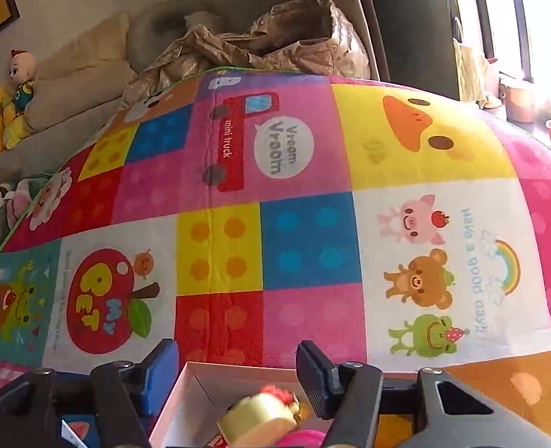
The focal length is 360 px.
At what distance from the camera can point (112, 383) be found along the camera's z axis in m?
0.08

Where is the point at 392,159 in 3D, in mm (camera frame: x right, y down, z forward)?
(129, -73, 382)

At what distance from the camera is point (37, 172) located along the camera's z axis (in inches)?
42.98

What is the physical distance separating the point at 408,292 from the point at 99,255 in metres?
0.36

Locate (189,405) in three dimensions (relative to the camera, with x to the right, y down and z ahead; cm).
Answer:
(-6.6, 14.3, 25.6)

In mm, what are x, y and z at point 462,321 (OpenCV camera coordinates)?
(181, 87, 306)

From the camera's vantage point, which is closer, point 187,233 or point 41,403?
point 41,403

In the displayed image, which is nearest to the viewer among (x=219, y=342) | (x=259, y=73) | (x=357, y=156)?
(x=219, y=342)

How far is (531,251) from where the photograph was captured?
0.31 m

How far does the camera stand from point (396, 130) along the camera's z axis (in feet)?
1.30

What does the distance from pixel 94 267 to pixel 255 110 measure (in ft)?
0.95

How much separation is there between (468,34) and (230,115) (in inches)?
139.41

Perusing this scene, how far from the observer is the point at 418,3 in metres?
0.67

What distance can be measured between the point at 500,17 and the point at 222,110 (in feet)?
10.82

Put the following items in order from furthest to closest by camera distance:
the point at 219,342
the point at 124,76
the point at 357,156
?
the point at 124,76 > the point at 357,156 > the point at 219,342

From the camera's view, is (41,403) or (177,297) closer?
(41,403)

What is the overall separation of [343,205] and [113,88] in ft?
3.10

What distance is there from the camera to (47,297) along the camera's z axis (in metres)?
0.43

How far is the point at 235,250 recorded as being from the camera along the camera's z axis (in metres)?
0.38

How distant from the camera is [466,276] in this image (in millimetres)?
319

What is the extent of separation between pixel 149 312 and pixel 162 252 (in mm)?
70

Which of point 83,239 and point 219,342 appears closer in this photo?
point 219,342

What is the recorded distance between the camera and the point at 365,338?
321 mm
